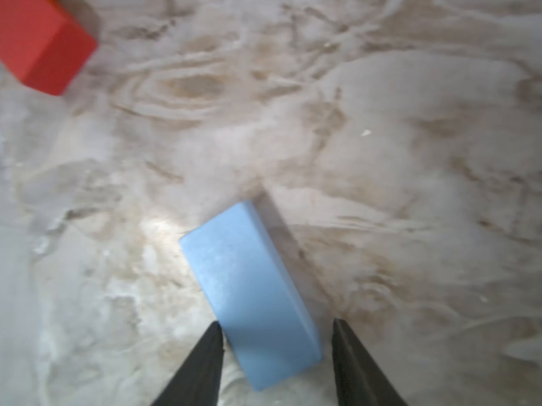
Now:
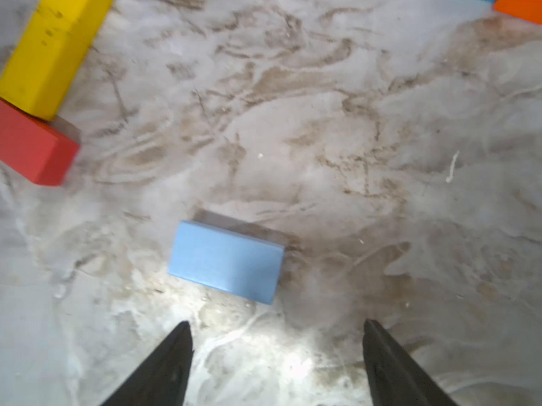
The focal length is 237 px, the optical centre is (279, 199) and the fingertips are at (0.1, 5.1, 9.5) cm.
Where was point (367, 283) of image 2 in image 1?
[475, 358]
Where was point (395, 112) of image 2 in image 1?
out of view
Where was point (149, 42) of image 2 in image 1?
out of view
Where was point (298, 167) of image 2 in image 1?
[420, 166]
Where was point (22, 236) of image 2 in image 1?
out of view
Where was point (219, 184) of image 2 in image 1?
[295, 159]
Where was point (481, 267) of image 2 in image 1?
out of view
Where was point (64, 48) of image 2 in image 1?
out of view
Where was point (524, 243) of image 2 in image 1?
out of view
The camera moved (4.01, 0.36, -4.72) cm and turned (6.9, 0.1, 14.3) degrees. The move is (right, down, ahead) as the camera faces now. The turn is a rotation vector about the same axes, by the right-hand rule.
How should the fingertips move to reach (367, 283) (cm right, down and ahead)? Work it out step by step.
In image 1: (475, 358)
Lens distortion: small
With the camera's turn undone = (475, 358) rotated by (-6.9, -0.1, -14.3) degrees = (530, 342)
Parallax in x = 530 - 367 = 163 px
Pixels from centre = 530 - 279 = 251 px
Depth = (focal length · move right - pixels from centre · move ahead) / parallax = (237 · 4.01 - 251 · (-4.72)) / 163 = (950.37 - (-1184.72)) / 163 = 2135.09 / 163 = 13.1 cm
Right of the camera ≈ 4.9 cm
Down from the camera ≈ 4.4 cm
Offset = (right, down, depth) - fingertips = (4.9, 4.4, 13.1) - (0.1, 5.1, 9.5) = (4.8, -0.7, 3.6) cm
Between the fingers? no
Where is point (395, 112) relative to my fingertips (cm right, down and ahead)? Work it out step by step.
In image 1: out of view, so can't triangulate
Depth ≈ 13.8 cm
Right of the camera ≈ 6.8 cm
Down from the camera ≈ -4.7 cm
Offset = (right, down, depth) - fingertips = (6.8, -4.7, 13.8) - (0.1, 5.1, 9.5) = (6.7, -9.8, 4.3) cm
Between the fingers? no
